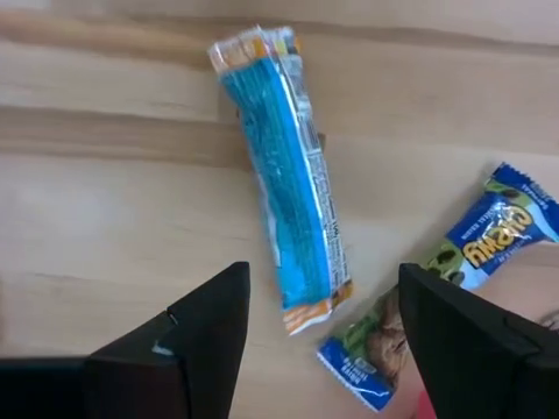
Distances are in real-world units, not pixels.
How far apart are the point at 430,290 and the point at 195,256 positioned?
13.6cm

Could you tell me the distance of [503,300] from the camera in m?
0.191

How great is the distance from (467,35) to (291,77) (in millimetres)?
84

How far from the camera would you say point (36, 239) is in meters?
0.199

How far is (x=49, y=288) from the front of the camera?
204mm

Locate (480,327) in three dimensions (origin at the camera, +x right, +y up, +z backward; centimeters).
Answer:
(3.6, -2.1, -6.6)

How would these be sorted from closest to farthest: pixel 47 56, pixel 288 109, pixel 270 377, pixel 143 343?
pixel 143 343 < pixel 288 109 < pixel 47 56 < pixel 270 377

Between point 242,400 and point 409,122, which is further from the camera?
point 242,400

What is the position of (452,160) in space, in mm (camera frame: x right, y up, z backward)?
(84, 24, -180)

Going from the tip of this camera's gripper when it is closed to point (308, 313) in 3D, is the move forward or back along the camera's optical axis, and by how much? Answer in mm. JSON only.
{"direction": "forward", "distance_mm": 71}

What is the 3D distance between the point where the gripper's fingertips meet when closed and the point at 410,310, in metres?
0.025

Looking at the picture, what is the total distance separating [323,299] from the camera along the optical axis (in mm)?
176

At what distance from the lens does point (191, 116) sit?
183 mm

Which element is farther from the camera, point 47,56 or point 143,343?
point 47,56

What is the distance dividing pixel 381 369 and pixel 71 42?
215 millimetres

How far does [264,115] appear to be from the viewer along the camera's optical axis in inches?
6.34

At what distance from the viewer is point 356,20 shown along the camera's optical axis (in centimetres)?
17.1

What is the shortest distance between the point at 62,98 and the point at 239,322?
157 mm

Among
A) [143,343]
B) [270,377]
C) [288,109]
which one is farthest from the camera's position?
[270,377]

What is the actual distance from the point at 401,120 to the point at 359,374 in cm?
12.5

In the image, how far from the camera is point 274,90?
16.0cm

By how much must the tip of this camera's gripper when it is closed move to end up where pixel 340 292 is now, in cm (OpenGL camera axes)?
(1.7, -2.0, -7.4)

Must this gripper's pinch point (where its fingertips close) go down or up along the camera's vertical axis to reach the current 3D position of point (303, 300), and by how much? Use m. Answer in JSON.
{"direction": "down", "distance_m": 0.022}

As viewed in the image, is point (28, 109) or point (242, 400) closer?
point (28, 109)

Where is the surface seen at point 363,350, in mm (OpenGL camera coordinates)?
(41, -69, -183)

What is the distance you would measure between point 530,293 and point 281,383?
0.140m

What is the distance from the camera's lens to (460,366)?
0.072 metres
